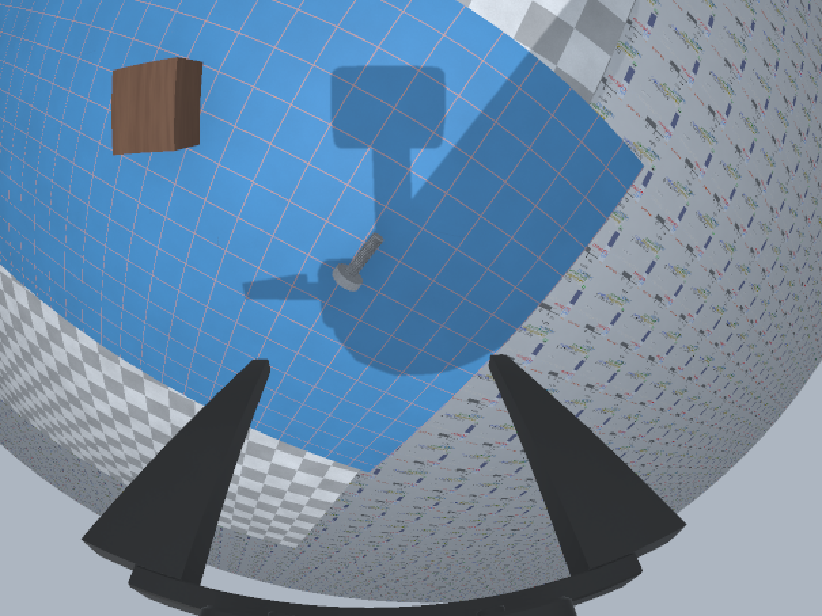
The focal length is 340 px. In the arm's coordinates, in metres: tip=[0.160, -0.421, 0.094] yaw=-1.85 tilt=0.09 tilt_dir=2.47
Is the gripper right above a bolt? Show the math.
Bolt: at (351, 273)
Going straight down, the gripper lands at: (383, 255)
Error right in the picture ≈ -0.019 m
Error up in the picture ≈ -0.006 m
Picture right, in the arm's axes = (cos(yaw), sin(yaw)) = (cos(-1.85), sin(-1.85)) = (-0.276, -0.961)
Picture up, in the arm's axes = (-sin(yaw), cos(yaw)) = (0.961, -0.276)
Move = error right · picture right + error up · picture up = -0.019 · (-0.276, -0.961) + (-0.006) · (0.961, -0.276) = (-0.001, 0.020) m
New position = tip + move = (0.160, -0.421) + (-0.001, 0.020) = (0.159, -0.401) m
Length of the move = √((-0.001)² + 0.020²) = 0.02002 m
Lined up (within 0.02 m)? 0.02002 ≥ 0.02, so no
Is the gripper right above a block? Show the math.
Block: at (156, 106)
Going straight down, the gripper lands at: (383, 255)
Error right in the picture ≈ -0.123 m
Error up in the picture ≈ 0.105 m
Picture right, in the arm's axes = (cos(yaw), sin(yaw)) = (cos(-1.85), sin(-1.85)) = (-0.276, -0.961)
Picture up, in the arm's axes = (-sin(yaw), cos(yaw)) = (0.961, -0.276)
Move = error right · picture right + error up · picture up = -0.123 · (-0.276, -0.961) + 0.105 · (0.961, -0.276) = (0.135, 0.089) m
New position = tip + move = (0.160, -0.421) + (0.135, 0.089) = (0.295, -0.332) m
Length of the move = √(0.135² + 0.089²) = 0.162 m
Lined up (within 0.02 m)? 0.162 ≥ 0.02, so no
